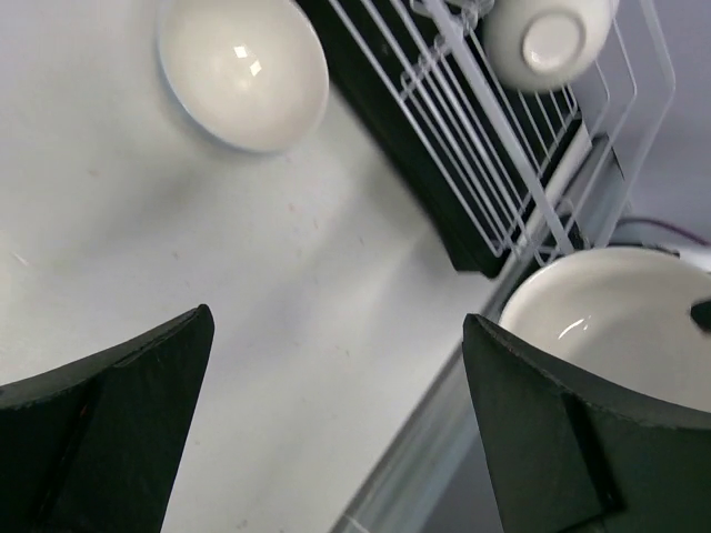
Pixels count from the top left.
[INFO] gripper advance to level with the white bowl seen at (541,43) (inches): 12.6
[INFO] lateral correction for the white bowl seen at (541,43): right
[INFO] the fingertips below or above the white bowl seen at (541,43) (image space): below
